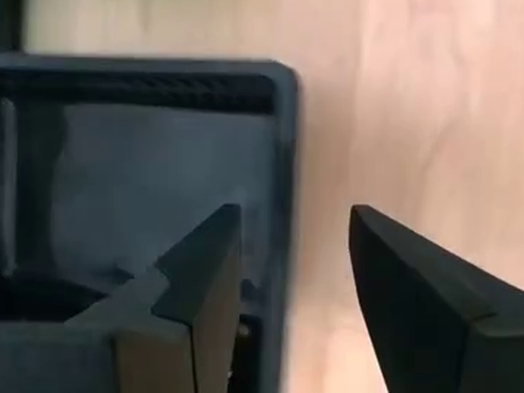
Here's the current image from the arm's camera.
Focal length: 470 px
Only counting the approach direction, the black basket @ (x=76, y=187) is forward of the fingertip plane by 9.1 centimeters.
The black basket @ (x=76, y=187) is positioned to the gripper's left.
